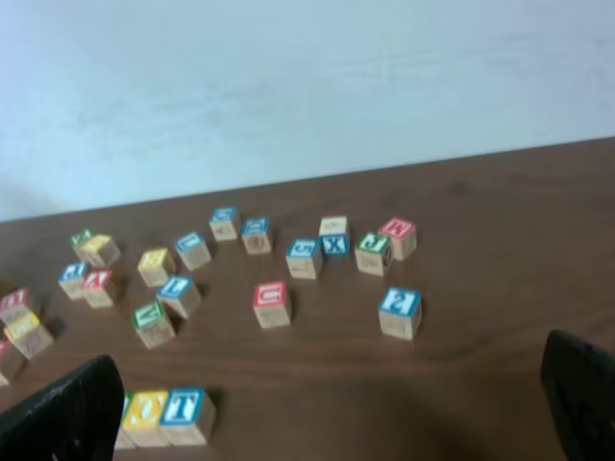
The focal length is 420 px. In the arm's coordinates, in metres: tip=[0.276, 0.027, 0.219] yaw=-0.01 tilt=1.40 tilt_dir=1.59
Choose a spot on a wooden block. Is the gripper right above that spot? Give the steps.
Wooden block: at (188, 415)
Going straight down, the gripper lands: below the image
Gap right in the image ≈ -0.132 m
Gap up in the image ≈ 0.119 m
Image right, in the arm's axes = (cos(yaw), sin(yaw)) = (cos(-0.01), sin(-0.01)) = (1.000, -0.010)
Image up, in the arm's axes = (-sin(yaw), cos(yaw)) = (0.010, 1.000)
Move = gap right · image right + gap up · image up = -0.132 · (1.000, -0.010) + 0.119 · (0.010, 1.000) = (-0.131, 0.120) m
New position = tip + move = (0.276, 0.027) + (-0.131, 0.120) = (0.145, 0.147) m
Length of the move = √((-0.131)² + 0.120²) = 0.178 m
Lined up (within 0.02 m)? 0.178 ≥ 0.02, so no
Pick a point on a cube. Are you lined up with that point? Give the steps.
Cube: at (305, 260)
Going straight down, the gripper lands: below the image
Gap right in the image ≈ -0.047 m
Gap up in the image ≈ 0.285 m
Image right, in the arm's axes = (cos(yaw), sin(yaw)) = (cos(-0.01), sin(-0.01)) = (1.000, -0.010)
Image up, in the arm's axes = (-sin(yaw), cos(yaw)) = (0.010, 1.000)
Move = gap right · image right + gap up · image up = -0.047 · (1.000, -0.010) + 0.285 · (0.010, 1.000) = (-0.044, 0.285) m
New position = tip + move = (0.276, 0.027) + (-0.044, 0.285) = (0.232, 0.312) m
Length of the move = √((-0.044)² + 0.285²) = 0.288 m
Lined up (within 0.02 m)? 0.288 ≥ 0.02, so no
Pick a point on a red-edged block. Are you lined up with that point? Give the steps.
Red-edged block: at (272, 300)
Going straight down, the gripper lands: below the image
Gap right in the image ≈ -0.077 m
Gap up in the image ≈ 0.228 m
Image right, in the arm's axes = (cos(yaw), sin(yaw)) = (cos(-0.01), sin(-0.01)) = (1.000, -0.010)
Image up, in the arm's axes = (-sin(yaw), cos(yaw)) = (0.010, 1.000)
Move = gap right · image right + gap up · image up = -0.077 · (1.000, -0.010) + 0.228 · (0.010, 1.000) = (-0.075, 0.229) m
New position = tip + move = (0.276, 0.027) + (-0.075, 0.229) = (0.201, 0.256) m
Length of the move = √((-0.075)² + 0.229²) = 0.241 m
Lined up (within 0.02 m)? 0.241 ≥ 0.02, so no
